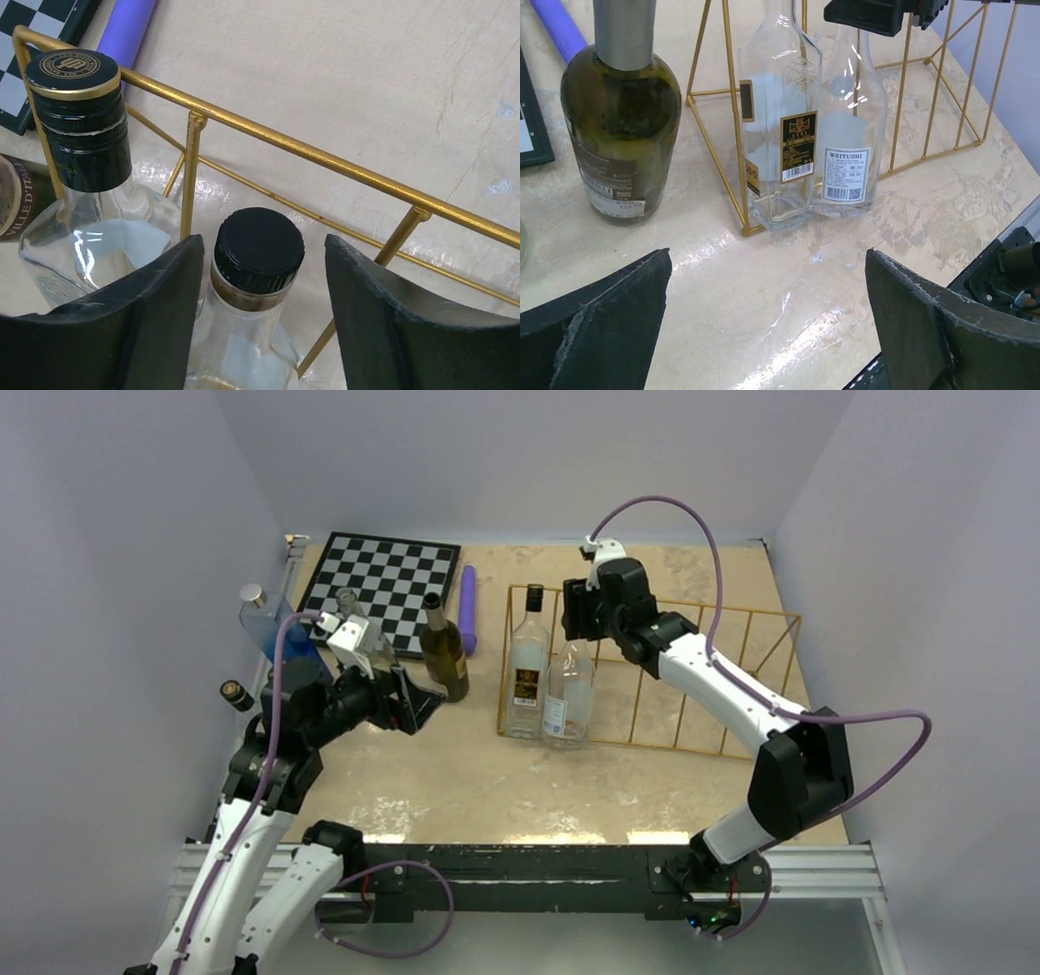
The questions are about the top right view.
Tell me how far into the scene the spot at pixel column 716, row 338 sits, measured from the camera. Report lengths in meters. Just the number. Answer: 0.364
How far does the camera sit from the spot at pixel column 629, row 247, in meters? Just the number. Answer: 0.366
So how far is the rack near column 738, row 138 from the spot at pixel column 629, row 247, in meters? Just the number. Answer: 0.160
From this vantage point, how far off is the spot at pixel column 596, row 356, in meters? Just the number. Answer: 0.086
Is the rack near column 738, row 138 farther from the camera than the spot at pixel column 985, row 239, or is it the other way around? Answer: spot at pixel column 985, row 239
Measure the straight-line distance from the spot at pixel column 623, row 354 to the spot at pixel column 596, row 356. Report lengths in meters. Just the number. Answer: 0.016
